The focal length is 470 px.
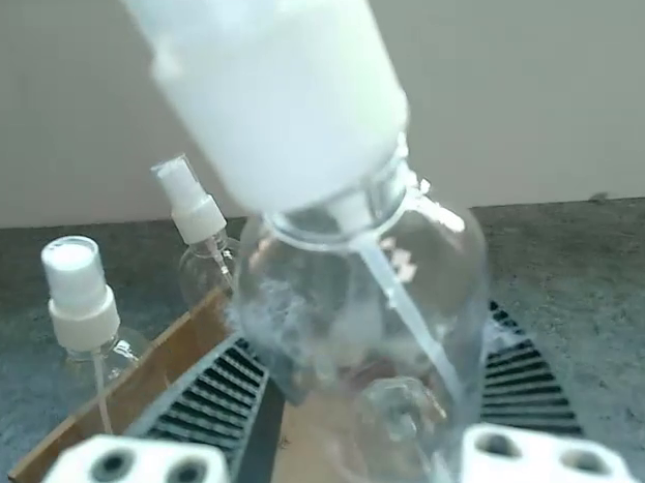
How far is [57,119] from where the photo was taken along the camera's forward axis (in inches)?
14.99

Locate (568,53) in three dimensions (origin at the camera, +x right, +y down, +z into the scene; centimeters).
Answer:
(17.9, -13.7, 34.1)

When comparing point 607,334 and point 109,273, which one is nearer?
point 607,334

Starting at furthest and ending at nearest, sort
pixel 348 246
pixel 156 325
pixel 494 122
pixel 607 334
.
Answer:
pixel 494 122
pixel 156 325
pixel 607 334
pixel 348 246

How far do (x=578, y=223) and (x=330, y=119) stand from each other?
0.384 m

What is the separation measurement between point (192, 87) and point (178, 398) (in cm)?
6.2

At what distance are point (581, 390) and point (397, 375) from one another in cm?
22.5

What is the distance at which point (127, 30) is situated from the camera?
33.7 centimetres

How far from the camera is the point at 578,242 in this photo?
0.369m

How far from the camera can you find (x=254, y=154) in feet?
0.213

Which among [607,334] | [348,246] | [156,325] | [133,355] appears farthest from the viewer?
[156,325]

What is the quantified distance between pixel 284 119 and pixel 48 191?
438 millimetres

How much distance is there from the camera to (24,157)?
1.325ft

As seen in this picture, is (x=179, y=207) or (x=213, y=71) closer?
(x=213, y=71)

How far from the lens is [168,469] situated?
72mm

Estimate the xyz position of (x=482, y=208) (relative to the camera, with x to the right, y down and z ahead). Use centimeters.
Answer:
(14.3, -2.9, 41.6)

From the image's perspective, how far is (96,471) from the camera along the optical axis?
2.85 inches

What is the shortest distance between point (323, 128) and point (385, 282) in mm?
34

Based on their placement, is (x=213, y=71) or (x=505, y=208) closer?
(x=213, y=71)

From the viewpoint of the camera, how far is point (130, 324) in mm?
338

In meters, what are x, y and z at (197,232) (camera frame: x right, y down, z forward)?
(-0.059, -0.004, 0.221)

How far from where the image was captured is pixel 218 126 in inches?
2.49

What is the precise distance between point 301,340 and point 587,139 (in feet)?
1.227
